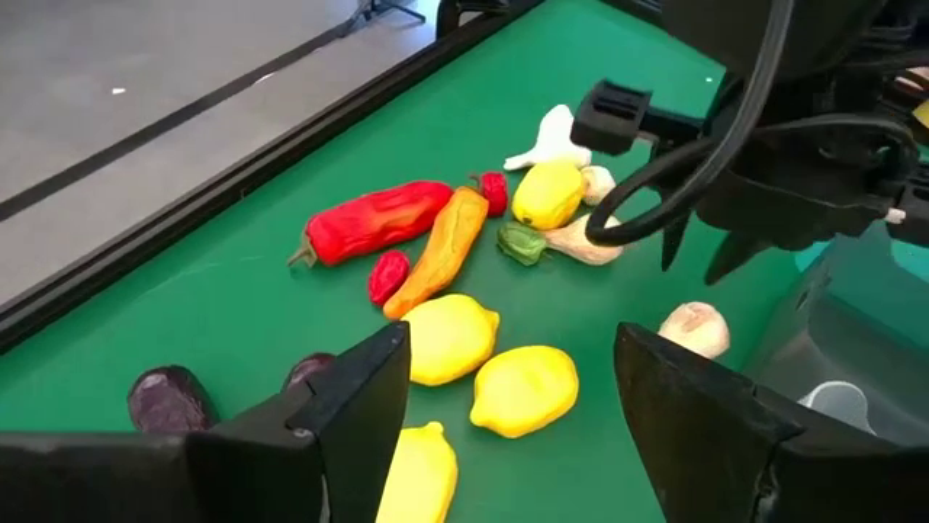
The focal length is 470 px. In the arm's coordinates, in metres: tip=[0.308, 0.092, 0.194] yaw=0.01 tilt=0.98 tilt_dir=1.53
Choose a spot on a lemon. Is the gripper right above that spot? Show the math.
Lemon: pixel (527, 379)
Spot straight below the gripper: (459, 501)
Error right in the image ≈ 0.035 m
Error up in the image ≈ 0.056 m
Image right, in the arm's axes = (cos(yaw), sin(yaw)) = (cos(0.01), sin(0.01)) = (1.000, 0.010)
Image up, in the arm's axes = (-sin(yaw), cos(yaw)) = (-0.010, 1.000)
Move = error right * image right + error up * image up = 0.035 * (1.000, 0.010) + 0.056 * (-0.010, 1.000) = (0.034, 0.056) m
Goal = tip + move = (0.308, 0.092) + (0.034, 0.056) = (0.342, 0.148) m
Length of the move = sqrt(0.034^2 + 0.056^2) = 0.066 m
Lined up (within 0.02 m)? 0.066 >= 0.02, so no
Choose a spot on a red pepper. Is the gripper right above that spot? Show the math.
Red pepper: pixel (388, 215)
Spot straight below the gripper: (459, 501)
Error right in the image ≈ -0.057 m
Error up in the image ≈ 0.181 m
Image right, in the arm's axes = (cos(yaw), sin(yaw)) = (cos(0.01), sin(0.01)) = (1.000, 0.010)
Image up, in the arm's axes = (-sin(yaw), cos(yaw)) = (-0.010, 1.000)
Move = error right * image right + error up * image up = -0.057 * (1.000, 0.010) + 0.181 * (-0.010, 1.000) = (-0.059, 0.180) m
Goal = tip + move = (0.308, 0.092) + (-0.059, 0.180) = (0.249, 0.272) m
Length of the move = sqrt((-0.059)^2 + 0.180^2) = 0.189 m
Lined up (within 0.02 m)? 0.189 >= 0.02, so no
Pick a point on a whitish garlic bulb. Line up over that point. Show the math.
Whitish garlic bulb: pixel (694, 327)
Spot straight below the gripper: (459, 501)
Error right in the image ≈ 0.155 m
Error up in the image ≈ 0.103 m
Image right, in the arm's axes = (cos(yaw), sin(yaw)) = (cos(0.01), sin(0.01)) = (1.000, 0.010)
Image up, in the arm's axes = (-sin(yaw), cos(yaw)) = (-0.010, 1.000)
Move = error right * image right + error up * image up = 0.155 * (1.000, 0.010) + 0.103 * (-0.010, 1.000) = (0.154, 0.105) m
Goal = tip + move = (0.308, 0.092) + (0.154, 0.105) = (0.462, 0.197) m
Length of the move = sqrt(0.154^2 + 0.105^2) = 0.186 m
Already lined up (within 0.02 m)? 0.186 >= 0.02, so no
